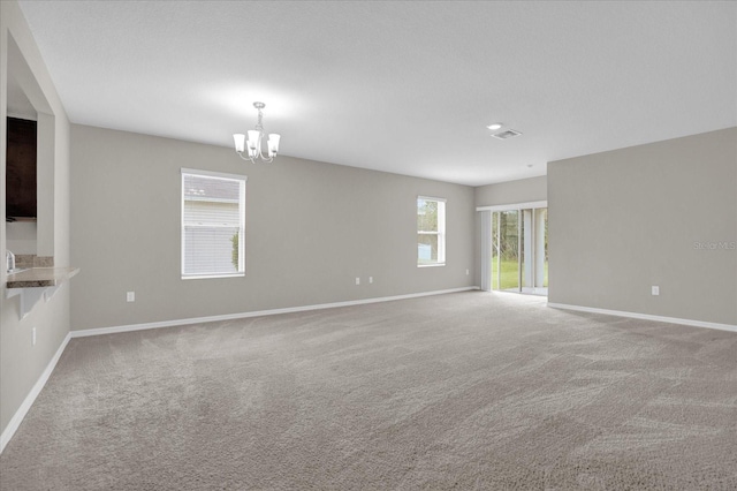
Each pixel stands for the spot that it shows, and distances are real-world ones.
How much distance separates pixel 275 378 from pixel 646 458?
8.14 feet

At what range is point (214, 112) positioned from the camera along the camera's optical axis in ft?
13.3

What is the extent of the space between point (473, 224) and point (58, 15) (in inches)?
317

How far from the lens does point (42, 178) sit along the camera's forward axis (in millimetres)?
3365

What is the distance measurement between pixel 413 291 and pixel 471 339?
340cm

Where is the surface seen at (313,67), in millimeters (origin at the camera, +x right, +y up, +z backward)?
(-436, 1417, -3027)

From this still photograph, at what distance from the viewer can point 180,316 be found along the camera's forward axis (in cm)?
505

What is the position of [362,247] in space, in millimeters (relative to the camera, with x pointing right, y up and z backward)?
(-116, -32, -6945)

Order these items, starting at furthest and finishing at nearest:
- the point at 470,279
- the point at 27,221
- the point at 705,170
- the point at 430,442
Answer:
the point at 470,279, the point at 705,170, the point at 27,221, the point at 430,442

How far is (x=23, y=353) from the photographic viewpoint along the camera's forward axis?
248cm

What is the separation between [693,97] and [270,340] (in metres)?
4.96

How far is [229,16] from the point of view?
2367 millimetres

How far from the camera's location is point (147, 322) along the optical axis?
4.82 m

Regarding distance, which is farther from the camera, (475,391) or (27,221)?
(27,221)

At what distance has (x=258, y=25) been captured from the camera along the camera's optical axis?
8.07 ft

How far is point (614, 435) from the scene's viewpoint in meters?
2.20

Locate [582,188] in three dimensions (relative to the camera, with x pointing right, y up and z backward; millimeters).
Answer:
(3390, 905, -6031)

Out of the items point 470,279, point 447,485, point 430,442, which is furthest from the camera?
point 470,279

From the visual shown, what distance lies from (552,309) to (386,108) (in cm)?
443

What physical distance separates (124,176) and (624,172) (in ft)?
22.3

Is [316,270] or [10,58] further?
[316,270]

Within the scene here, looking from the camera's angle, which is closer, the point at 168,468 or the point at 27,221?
the point at 168,468

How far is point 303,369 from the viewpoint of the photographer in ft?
11.0
